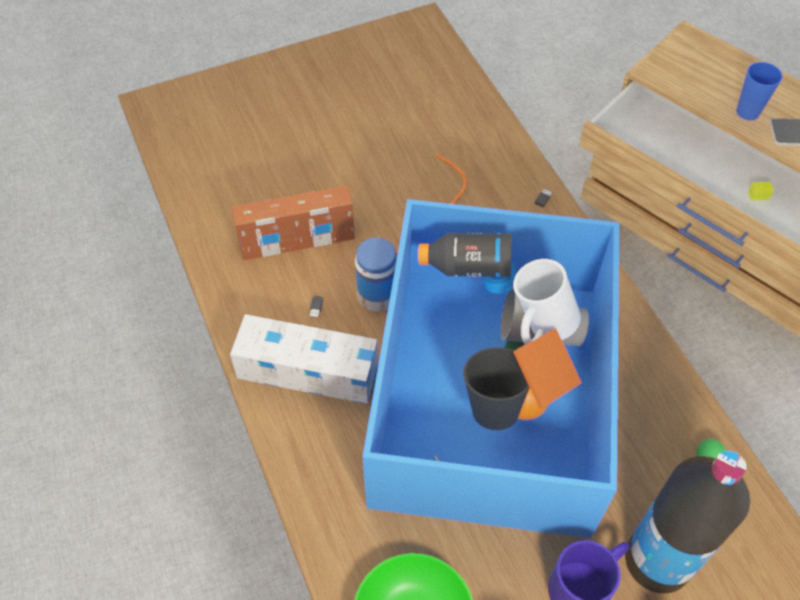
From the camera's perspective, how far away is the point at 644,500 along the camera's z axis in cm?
124.2

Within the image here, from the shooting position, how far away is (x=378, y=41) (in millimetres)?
1743

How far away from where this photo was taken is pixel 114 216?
2346 mm

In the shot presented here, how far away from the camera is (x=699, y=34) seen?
209.7cm

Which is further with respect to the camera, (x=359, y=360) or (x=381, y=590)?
(x=359, y=360)

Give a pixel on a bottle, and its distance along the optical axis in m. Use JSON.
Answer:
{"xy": [470, 254], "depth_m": 1.261}

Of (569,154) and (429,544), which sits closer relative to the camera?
(429,544)

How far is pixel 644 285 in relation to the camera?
7.325ft

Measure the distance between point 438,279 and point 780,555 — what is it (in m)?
0.618

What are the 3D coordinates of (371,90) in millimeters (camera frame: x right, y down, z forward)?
(-52, -382, 1670)

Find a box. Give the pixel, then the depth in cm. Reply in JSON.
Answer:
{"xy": [305, 359], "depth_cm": 127.9}

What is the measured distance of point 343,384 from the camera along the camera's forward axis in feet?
4.216

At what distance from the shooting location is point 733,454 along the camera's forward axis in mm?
944

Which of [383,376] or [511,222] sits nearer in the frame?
[383,376]

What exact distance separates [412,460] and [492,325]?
35.9 cm

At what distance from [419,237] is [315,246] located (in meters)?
0.195

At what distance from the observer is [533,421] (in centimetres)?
130.3

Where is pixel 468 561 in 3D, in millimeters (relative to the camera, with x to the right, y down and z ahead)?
(89, 341, 1196)

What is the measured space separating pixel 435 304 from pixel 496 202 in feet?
0.756
